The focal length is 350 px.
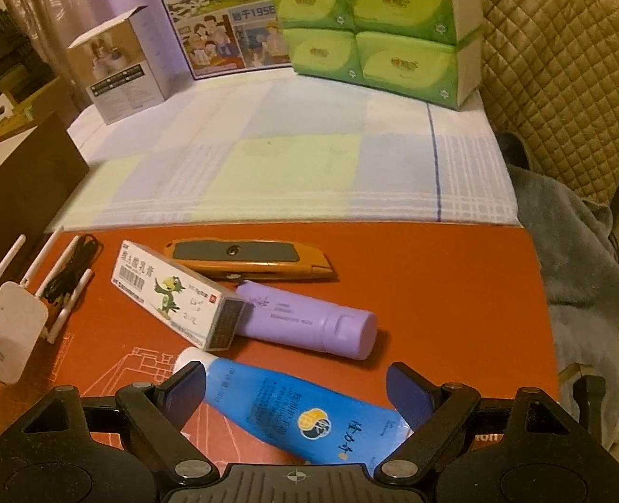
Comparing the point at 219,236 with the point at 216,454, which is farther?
the point at 219,236

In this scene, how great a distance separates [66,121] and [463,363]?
4.869 ft

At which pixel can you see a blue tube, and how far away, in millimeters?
[292,414], 182 millimeters

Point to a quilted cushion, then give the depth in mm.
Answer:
(561, 75), 440 mm

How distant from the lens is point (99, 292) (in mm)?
293

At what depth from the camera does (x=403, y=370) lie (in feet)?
0.39

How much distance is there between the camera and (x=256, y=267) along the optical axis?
254 mm

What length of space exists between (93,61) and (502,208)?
64.2 centimetres

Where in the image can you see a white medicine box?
(177, 294)

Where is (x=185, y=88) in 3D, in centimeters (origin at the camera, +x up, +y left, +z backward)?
(30.9, 22.5, -58.1)

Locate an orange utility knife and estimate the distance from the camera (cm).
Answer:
[250, 259], 25.8 cm

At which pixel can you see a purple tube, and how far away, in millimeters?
(306,322), 204 millimeters

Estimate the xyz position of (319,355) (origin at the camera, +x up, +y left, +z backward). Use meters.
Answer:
(-0.065, -0.007, -0.216)

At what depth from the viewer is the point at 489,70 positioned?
1.552 feet

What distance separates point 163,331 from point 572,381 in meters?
0.32

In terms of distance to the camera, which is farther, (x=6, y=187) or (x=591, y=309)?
(x=591, y=309)

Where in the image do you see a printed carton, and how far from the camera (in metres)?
[217,14], 0.475 metres

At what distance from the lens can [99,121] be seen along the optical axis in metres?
0.60

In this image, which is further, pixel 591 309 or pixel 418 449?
pixel 591 309

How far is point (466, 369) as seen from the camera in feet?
0.62

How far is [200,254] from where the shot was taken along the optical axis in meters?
0.27

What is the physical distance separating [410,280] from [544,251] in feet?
1.21

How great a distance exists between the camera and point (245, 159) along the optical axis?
0.37 m
